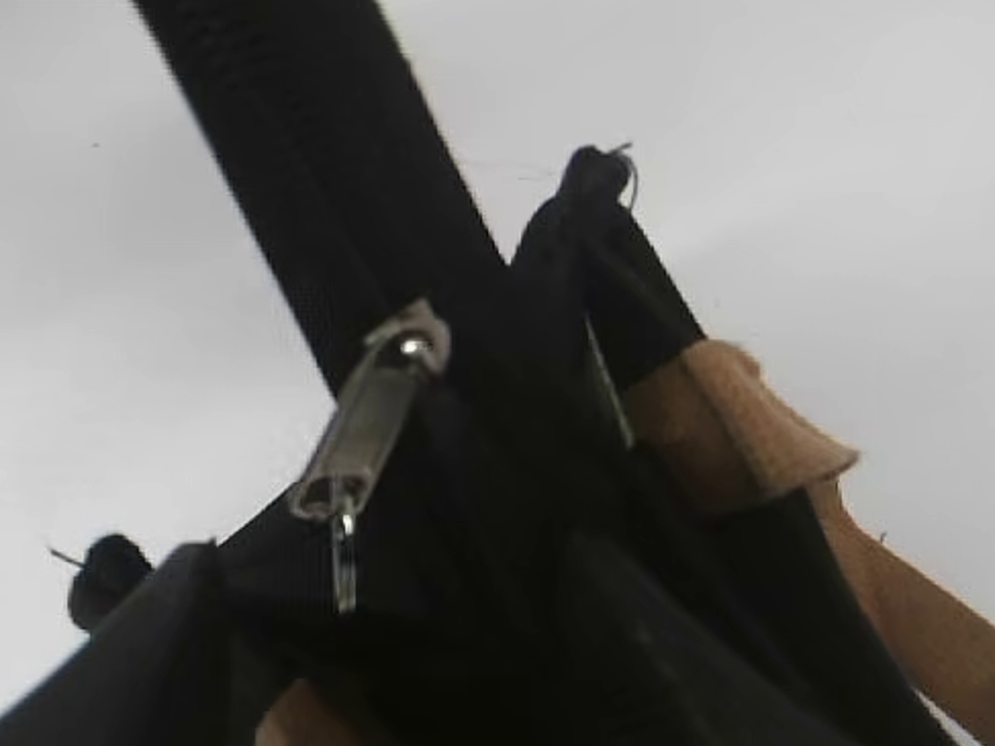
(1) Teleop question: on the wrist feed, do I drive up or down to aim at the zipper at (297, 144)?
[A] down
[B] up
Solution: B
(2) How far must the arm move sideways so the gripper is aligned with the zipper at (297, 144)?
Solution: 0.009 m left
